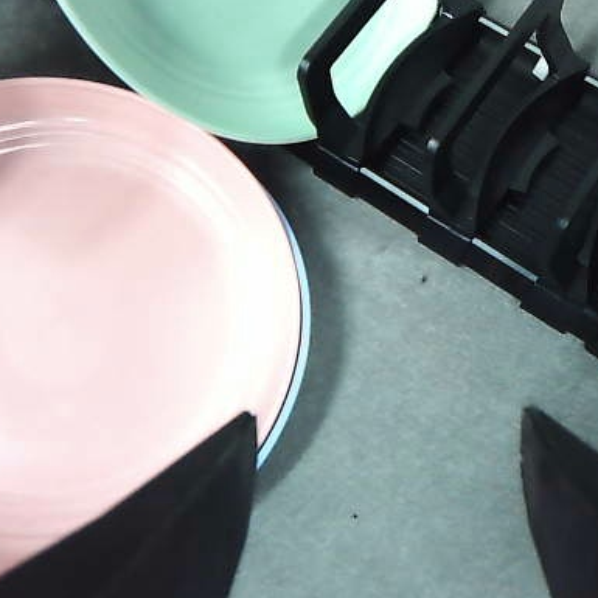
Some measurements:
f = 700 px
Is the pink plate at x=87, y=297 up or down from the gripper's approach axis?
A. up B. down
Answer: B
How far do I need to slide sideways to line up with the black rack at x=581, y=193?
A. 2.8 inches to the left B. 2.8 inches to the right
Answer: B
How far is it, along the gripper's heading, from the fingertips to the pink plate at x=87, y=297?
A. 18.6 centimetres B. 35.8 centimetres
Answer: A
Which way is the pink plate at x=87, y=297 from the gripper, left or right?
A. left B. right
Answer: A
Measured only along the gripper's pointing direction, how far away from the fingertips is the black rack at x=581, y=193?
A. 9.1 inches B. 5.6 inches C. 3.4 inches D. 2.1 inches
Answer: B
